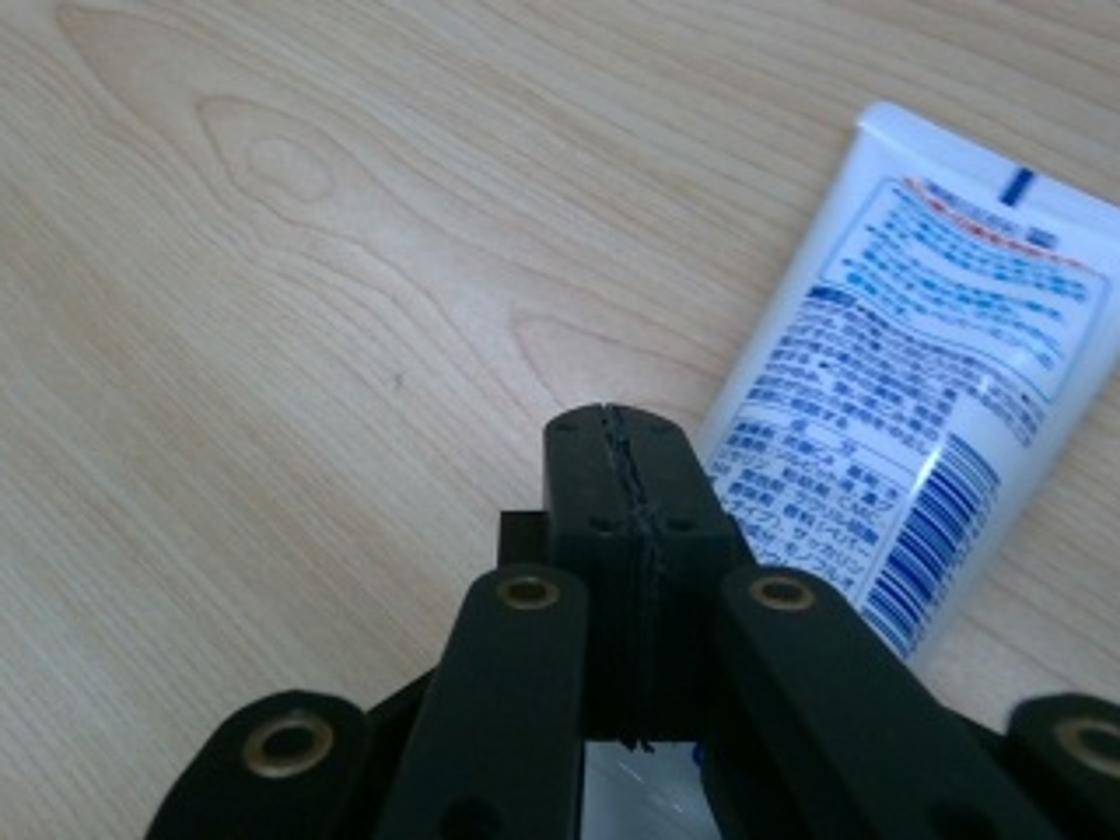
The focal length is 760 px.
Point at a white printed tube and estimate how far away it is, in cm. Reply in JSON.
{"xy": [971, 288], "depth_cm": 13.1}
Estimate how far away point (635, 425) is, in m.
0.108
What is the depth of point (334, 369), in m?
0.152
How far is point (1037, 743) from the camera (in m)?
0.055
